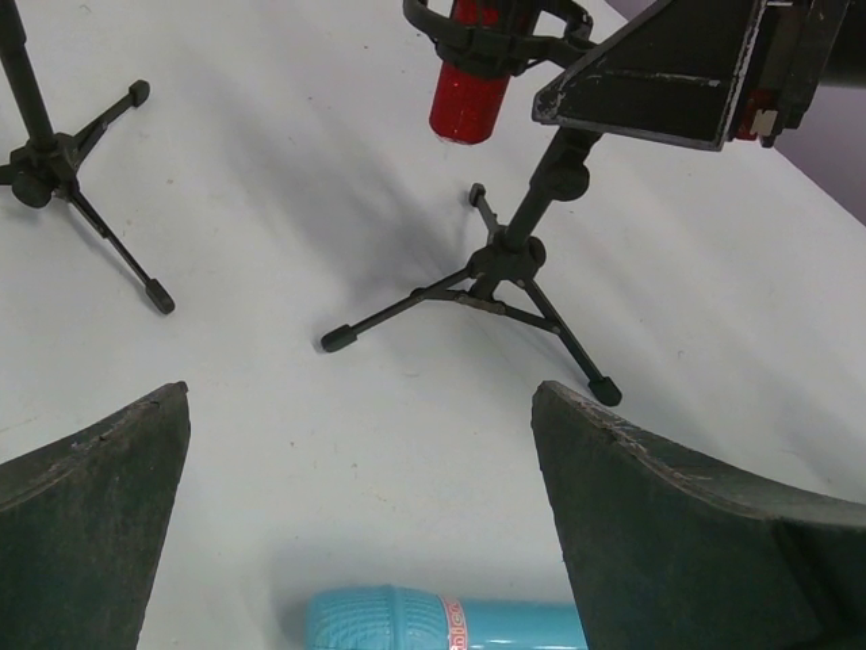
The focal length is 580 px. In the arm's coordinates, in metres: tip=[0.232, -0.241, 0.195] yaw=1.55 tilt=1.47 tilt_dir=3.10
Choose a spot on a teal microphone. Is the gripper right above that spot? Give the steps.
Teal microphone: pixel (389, 616)
Going straight down, the gripper lands at: (296, 562)
Error right in the picture ≈ 0.040 m
Error up in the picture ≈ -0.030 m
Picture right, in the arm's axes = (cos(yaw), sin(yaw)) = (cos(1.55), sin(1.55)) = (0.021, 1.000)
Picture up, in the arm's axes = (-sin(yaw), cos(yaw)) = (-1.000, 0.021)
Move = error right × picture right + error up × picture up = 0.040 × (0.021, 1.000) + (-0.030) × (-1.000, 0.021) = (0.031, 0.039) m
New position = tip + move = (0.232, -0.241) + (0.031, 0.039) = (0.263, -0.202) m
Length of the move = √(0.031² + 0.039²) = 0.050 m
Lined up (within 0.02 m)? 0.050 ≥ 0.02, so no
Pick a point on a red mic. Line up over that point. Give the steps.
Red mic: pixel (468, 94)
Going straight down, the gripper lands at: (296, 562)
Error right in the picture ≈ 0.066 m
Error up in the picture ≈ 0.210 m
Picture right, in the arm's axes = (cos(yaw), sin(yaw)) = (cos(1.55), sin(1.55)) = (0.021, 1.000)
Picture up, in the arm's axes = (-sin(yaw), cos(yaw)) = (-1.000, 0.021)
Move = error right × picture right + error up × picture up = 0.066 × (0.021, 1.000) + 0.210 × (-1.000, 0.021) = (-0.209, 0.070) m
New position = tip + move = (0.232, -0.241) + (-0.209, 0.070) = (0.023, -0.171) m
Length of the move = √((-0.209)² + 0.070²) = 0.220 m
Lined up before moving (within 0.02 m)? 0.220 ≥ 0.02, so no
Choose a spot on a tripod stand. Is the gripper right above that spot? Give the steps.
Tripod stand: pixel (41, 168)
Going straight down, the gripper lands at: (296, 562)
Error right in the picture ≈ -0.178 m
Error up in the picture ≈ 0.216 m
Picture right, in the arm's axes = (cos(yaw), sin(yaw)) = (cos(1.55), sin(1.55)) = (0.021, 1.000)
Picture up, in the arm's axes = (-sin(yaw), cos(yaw)) = (-1.000, 0.021)
Move = error right × picture right + error up × picture up = -0.178 × (0.021, 1.000) + 0.216 × (-1.000, 0.021) = (-0.220, -0.173) m
New position = tip + move = (0.232, -0.241) + (-0.220, -0.173) = (0.012, -0.414) m
Length of the move = √((-0.220)² + (-0.173)²) = 0.280 m
Lined up (within 0.02 m)? 0.280 ≥ 0.02, so no
